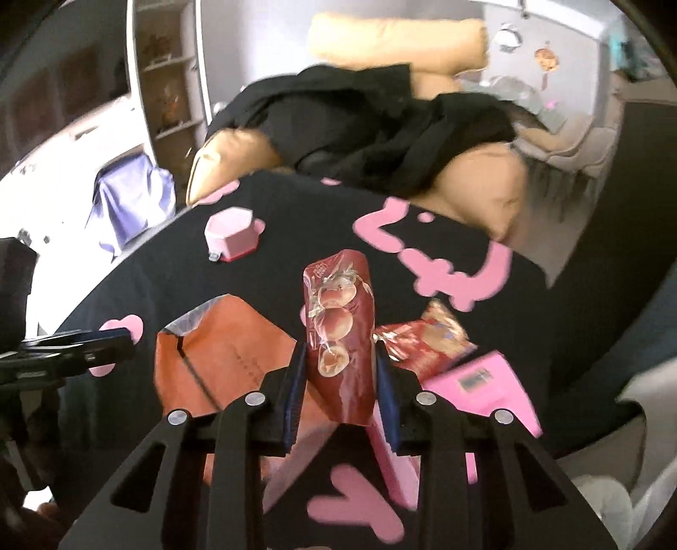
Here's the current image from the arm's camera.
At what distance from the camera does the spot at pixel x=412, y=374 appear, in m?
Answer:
Depth: 0.096 m.
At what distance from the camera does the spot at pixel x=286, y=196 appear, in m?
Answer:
Depth: 0.384 m.
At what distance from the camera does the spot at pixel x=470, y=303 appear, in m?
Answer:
Depth: 0.257 m.
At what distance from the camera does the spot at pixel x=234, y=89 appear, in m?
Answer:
Depth: 1.524 m.
